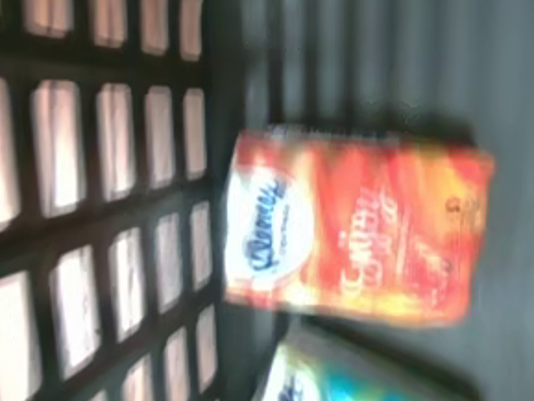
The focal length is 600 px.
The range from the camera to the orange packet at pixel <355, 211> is 176 millimetres.
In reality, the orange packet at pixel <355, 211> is 52 millimetres wide.
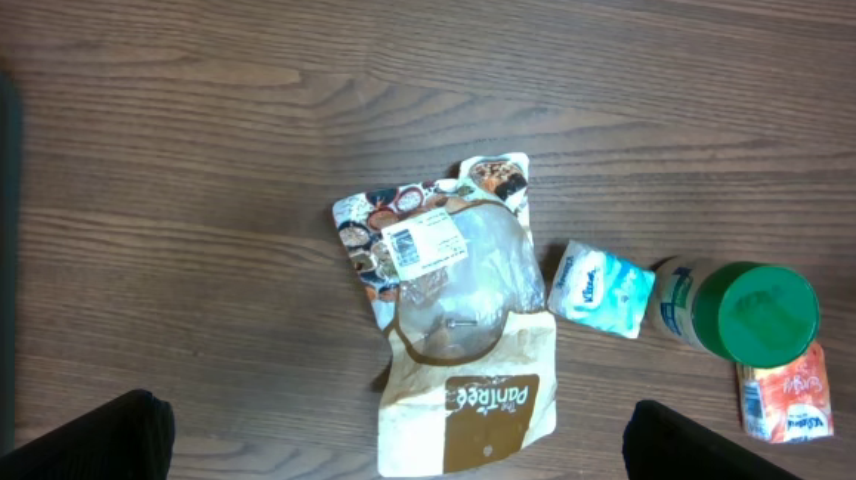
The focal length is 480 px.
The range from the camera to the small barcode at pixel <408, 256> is 315 millimetres.
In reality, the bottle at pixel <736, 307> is 61 millimetres wide.
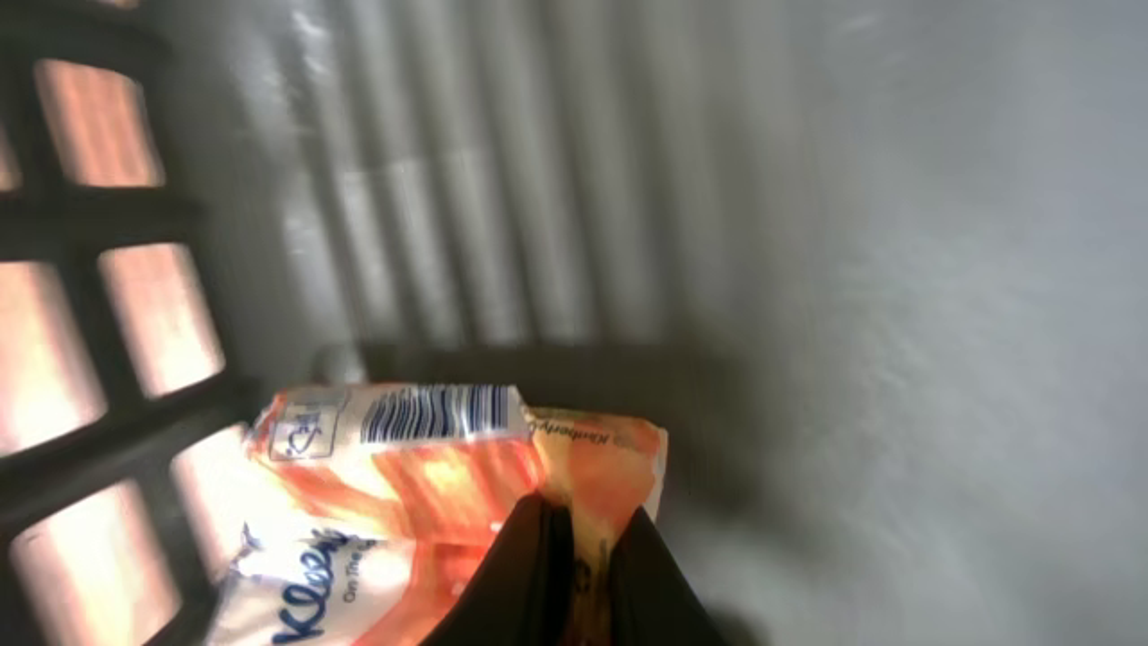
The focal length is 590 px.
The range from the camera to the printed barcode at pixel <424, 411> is 96 millimetres.
